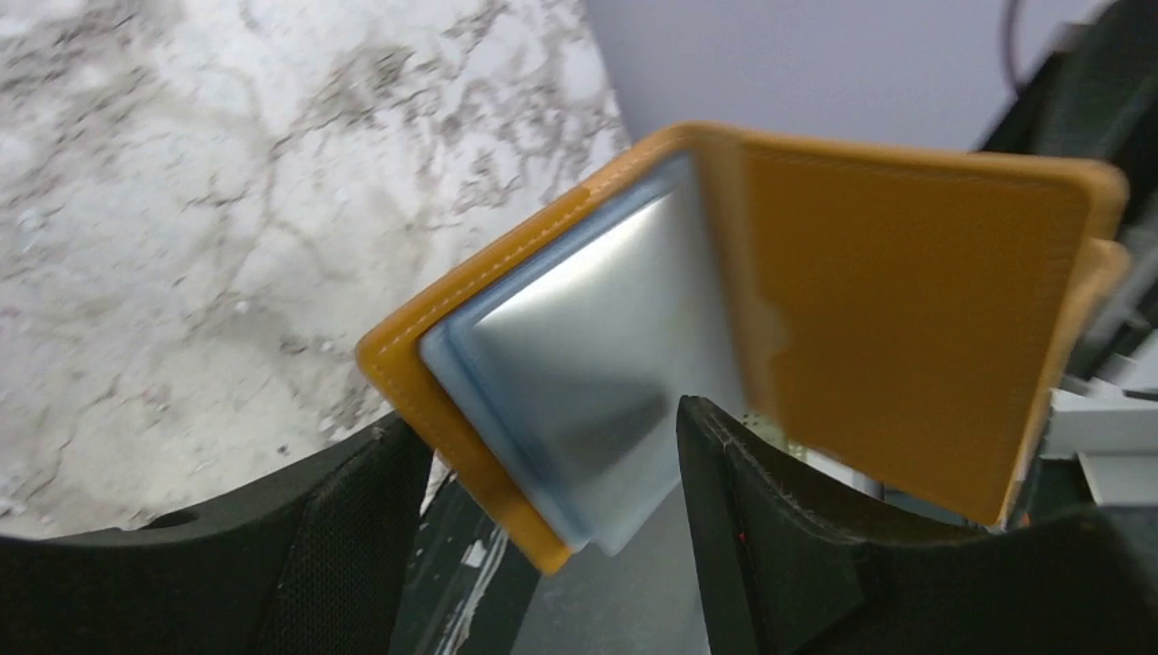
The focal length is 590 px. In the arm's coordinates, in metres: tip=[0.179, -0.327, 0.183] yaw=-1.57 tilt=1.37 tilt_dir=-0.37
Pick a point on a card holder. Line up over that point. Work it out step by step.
Card holder: at (850, 287)
Spot straight below the gripper: (555, 408)
Offset right in the picture ≈ 0.006 m
Offset up in the picture ≈ 0.022 m
Picture right, in the arm's axes = (cos(yaw), sin(yaw)) = (cos(-1.57), sin(-1.57)) = (0.001, -1.000)
Picture up, in the arm's axes = (-sin(yaw), cos(yaw)) = (1.000, 0.001)
Move = offset right × picture right + offset up × picture up = 0.006 × (0.001, -1.000) + 0.022 × (1.000, 0.001) = (0.022, -0.006) m
Target = tip + move = (0.179, -0.327) + (0.022, -0.006) = (0.201, -0.333) m
Distance to move = √(0.022² + (-0.006)²) = 0.023 m
Already lined up (within 0.02 m)? 0.023 ≥ 0.02, so no
